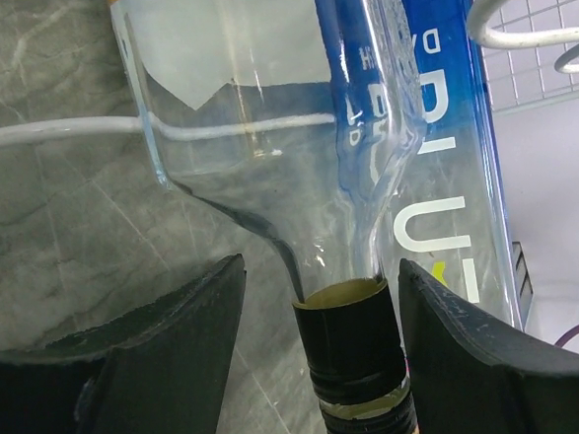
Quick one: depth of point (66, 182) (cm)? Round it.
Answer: 12 cm.
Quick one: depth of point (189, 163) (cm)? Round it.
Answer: 10 cm.
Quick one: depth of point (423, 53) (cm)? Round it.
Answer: 15 cm.
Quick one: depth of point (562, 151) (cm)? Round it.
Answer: 39 cm.
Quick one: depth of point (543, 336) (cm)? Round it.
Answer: 50 cm.
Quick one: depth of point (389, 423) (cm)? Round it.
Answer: 12 cm.
